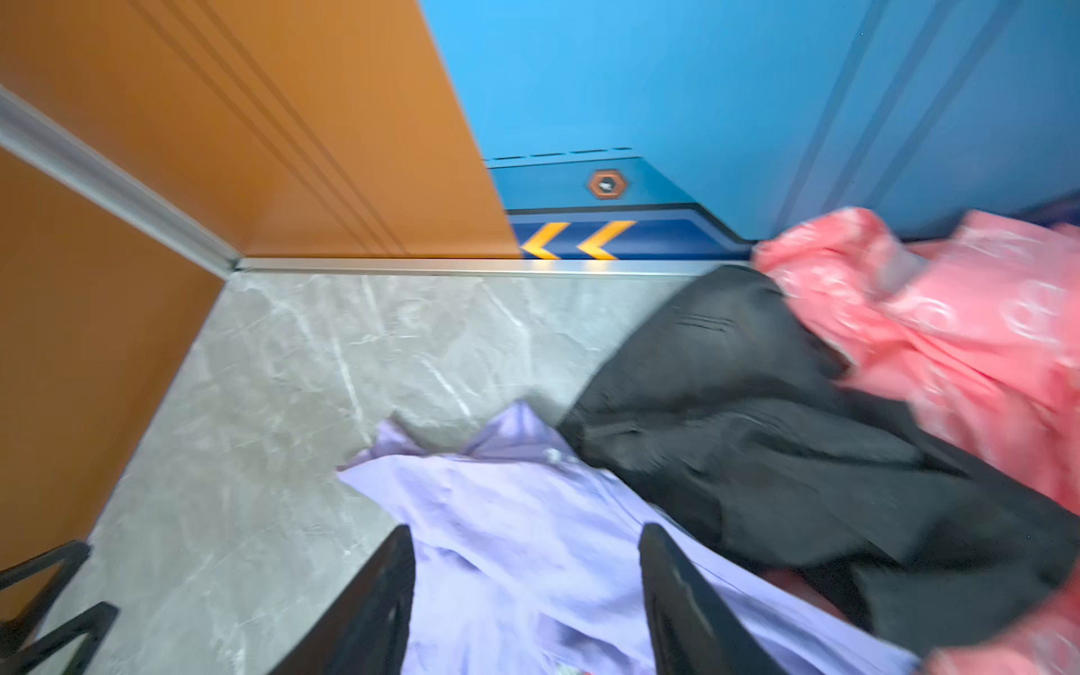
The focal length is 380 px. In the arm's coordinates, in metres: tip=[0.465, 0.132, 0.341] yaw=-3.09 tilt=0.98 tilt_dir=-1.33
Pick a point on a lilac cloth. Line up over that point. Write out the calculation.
Lilac cloth: at (526, 526)
Where the gripper would land: (605, 540)
Error right in the picture ≈ -0.068 m
Error up in the picture ≈ 0.012 m
Picture right, in the arm's axes = (cos(yaw), sin(yaw)) = (cos(-3.09), sin(-3.09)) = (-0.999, -0.052)
Picture up, in the arm's axes = (-sin(yaw), cos(yaw)) = (0.052, -0.999)
Move = error right × picture right + error up × picture up = -0.068 × (-0.999, -0.052) + 0.012 × (0.052, -0.999) = (0.069, -0.008) m
Goal = tip + move = (0.465, 0.132) + (0.069, -0.008) = (0.534, 0.124) m
Length of the move = √(0.069² + (-0.008)²) = 0.069 m
Lined up before the move (within 0.02 m)? 0.069 ≥ 0.02, so no
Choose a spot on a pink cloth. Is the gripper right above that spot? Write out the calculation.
Pink cloth: at (954, 331)
Where the gripper would land: (605, 540)
Error right in the picture ≈ 0.295 m
Error up in the picture ≈ 0.139 m
Picture right, in the arm's axes = (cos(yaw), sin(yaw)) = (cos(-3.09), sin(-3.09)) = (-0.999, -0.052)
Picture up, in the arm's axes = (-sin(yaw), cos(yaw)) = (0.052, -0.999)
Move = error right × picture right + error up × picture up = 0.295 × (-0.999, -0.052) + 0.139 × (0.052, -0.999) = (-0.287, -0.154) m
Goal = tip + move = (0.465, 0.132) + (-0.287, -0.154) = (0.178, -0.022) m
Length of the move = √((-0.287)² + (-0.154)²) = 0.326 m
Lined up (within 0.02 m)? 0.326 ≥ 0.02, so no
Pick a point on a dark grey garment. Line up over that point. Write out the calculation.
Dark grey garment: at (796, 472)
Where the gripper would land: (605, 540)
Error right in the picture ≈ 0.138 m
Error up in the picture ≈ 0.039 m
Picture right, in the arm's axes = (cos(yaw), sin(yaw)) = (cos(-3.09), sin(-3.09)) = (-0.999, -0.052)
Picture up, in the arm's axes = (-sin(yaw), cos(yaw)) = (0.052, -0.999)
Move = error right × picture right + error up × picture up = 0.138 × (-0.999, -0.052) + 0.039 × (0.052, -0.999) = (-0.136, -0.046) m
Goal = tip + move = (0.465, 0.132) + (-0.136, -0.046) = (0.329, 0.086) m
Length of the move = √((-0.136)² + (-0.046)²) = 0.144 m
Lined up before the move (within 0.02 m)? 0.144 ≥ 0.02, so no
